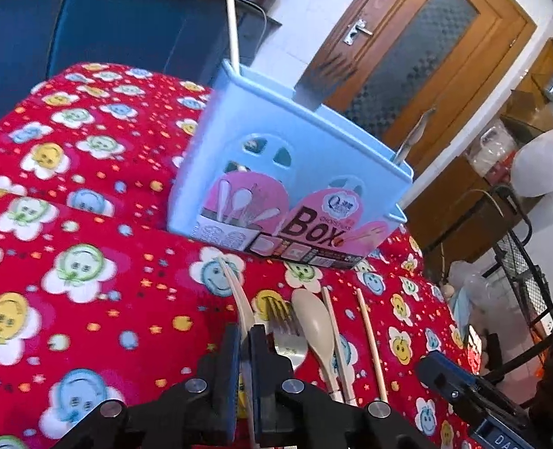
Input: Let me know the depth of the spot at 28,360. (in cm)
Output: The spot at 28,360 sits 7.4 cm from the camera.
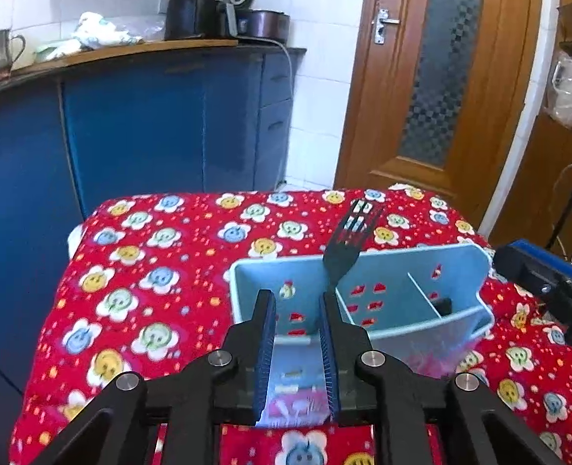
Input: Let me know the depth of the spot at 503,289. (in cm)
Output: The spot at 503,289 sits 31.4 cm from the camera.
